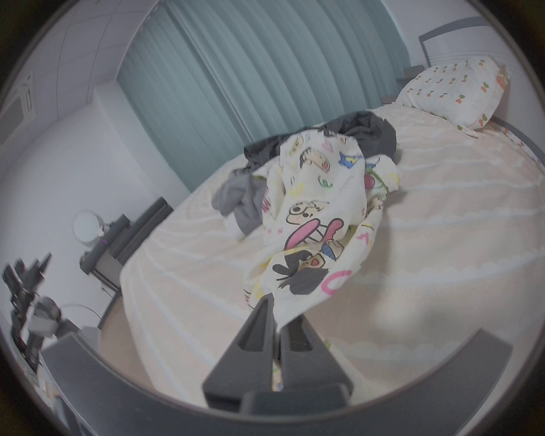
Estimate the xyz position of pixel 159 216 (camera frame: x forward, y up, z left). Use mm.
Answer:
(1952, 24, 1762)

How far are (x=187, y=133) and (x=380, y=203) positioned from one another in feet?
7.423

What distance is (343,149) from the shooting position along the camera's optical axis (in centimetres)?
20.0

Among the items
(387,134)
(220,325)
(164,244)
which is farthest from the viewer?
(164,244)

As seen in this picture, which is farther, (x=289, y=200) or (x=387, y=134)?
(x=387, y=134)

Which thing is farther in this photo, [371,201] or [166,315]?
[166,315]

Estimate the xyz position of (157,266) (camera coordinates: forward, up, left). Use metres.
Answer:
(0.418, -0.171, 0.400)

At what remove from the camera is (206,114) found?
1.399 metres

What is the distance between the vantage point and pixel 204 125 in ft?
4.951

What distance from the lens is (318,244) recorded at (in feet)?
0.354

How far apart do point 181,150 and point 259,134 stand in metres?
1.320

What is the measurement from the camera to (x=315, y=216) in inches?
4.34

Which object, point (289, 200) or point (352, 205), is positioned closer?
point (352, 205)

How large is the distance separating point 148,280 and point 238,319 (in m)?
0.428

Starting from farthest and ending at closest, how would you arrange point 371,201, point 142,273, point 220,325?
point 142,273 → point 220,325 → point 371,201

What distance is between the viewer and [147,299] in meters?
0.299

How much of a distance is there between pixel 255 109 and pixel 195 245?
1431mm

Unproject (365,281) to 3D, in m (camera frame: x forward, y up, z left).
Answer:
(0.137, -0.070, -0.104)

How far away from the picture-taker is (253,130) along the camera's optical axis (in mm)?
1407

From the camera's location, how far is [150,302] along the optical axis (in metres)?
0.288

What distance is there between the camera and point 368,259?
0.503 ft

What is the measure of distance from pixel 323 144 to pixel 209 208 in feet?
1.710

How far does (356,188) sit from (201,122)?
1.995 meters
